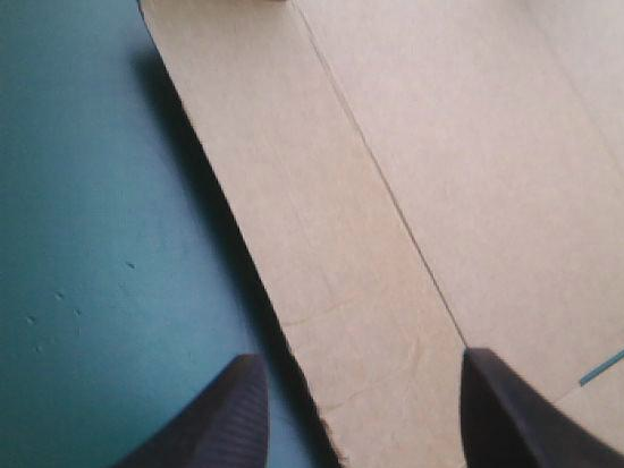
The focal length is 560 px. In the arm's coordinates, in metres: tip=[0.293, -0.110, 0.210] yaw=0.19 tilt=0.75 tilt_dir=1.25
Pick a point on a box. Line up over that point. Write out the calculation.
Box: at (477, 215)
Spot straight below the gripper: (229, 401)
Gap right in the picture ≈ 0.140 m
Gap up in the picture ≈ 0.100 m
Picture right, in the arm's axes = (cos(yaw), sin(yaw)) = (cos(0.19), sin(0.19)) = (0.982, 0.189)
Picture up, in the arm's axes = (-sin(yaw), cos(yaw)) = (-0.189, 0.982)
Move = gap right × picture right + gap up × picture up = 0.140 × (0.982, 0.189) + 0.100 × (-0.189, 0.982) = (0.119, 0.125) m
Target = tip + move = (0.293, -0.110) + (0.119, 0.125) = (0.412, 0.015) m
Distance to move = √(0.119² + 0.125²) = 0.173 m
Lined up before moving (within 0.02 m)? 0.173 ≥ 0.02, so no
